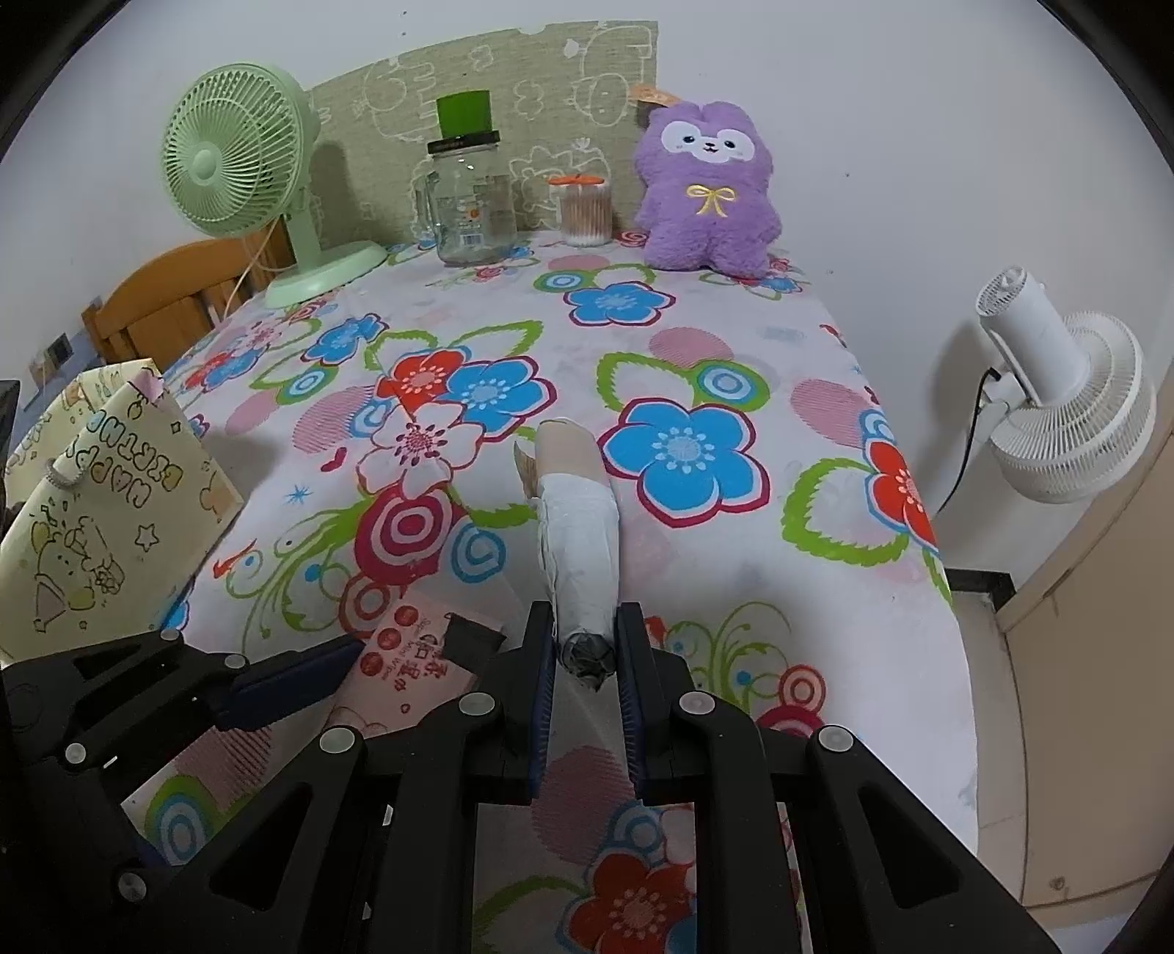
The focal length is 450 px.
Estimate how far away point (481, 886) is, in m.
0.09
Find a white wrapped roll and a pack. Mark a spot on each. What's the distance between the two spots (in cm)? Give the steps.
White wrapped roll: pixel (580, 529), depth ~ 12.9 cm
Pack: pixel (404, 654), depth ~ 13.5 cm
Gap across the image ~ 7.2 cm
Depth gap = 13.5 - 12.9 = 0.6 cm
Distance = sqrt(gap across the image**2 + depth gap**2) = sqrt(7.2**2 + 0.6**2) = 7.2 cm
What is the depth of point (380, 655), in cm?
13.4
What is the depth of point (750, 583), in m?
0.16
